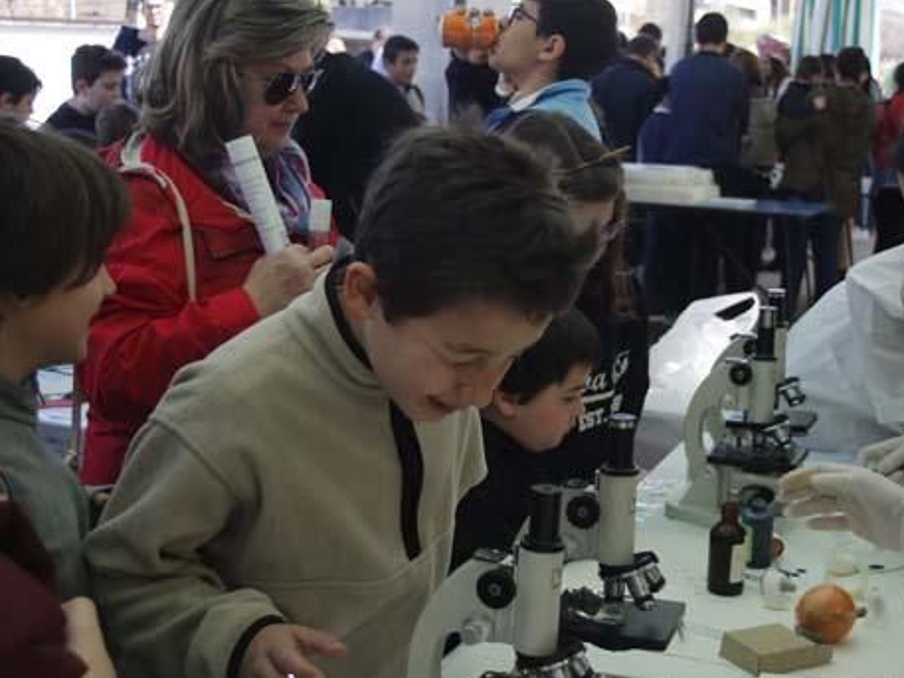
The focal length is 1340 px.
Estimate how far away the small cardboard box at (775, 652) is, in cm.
172.9
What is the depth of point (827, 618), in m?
1.806
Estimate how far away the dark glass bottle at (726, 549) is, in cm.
200.8
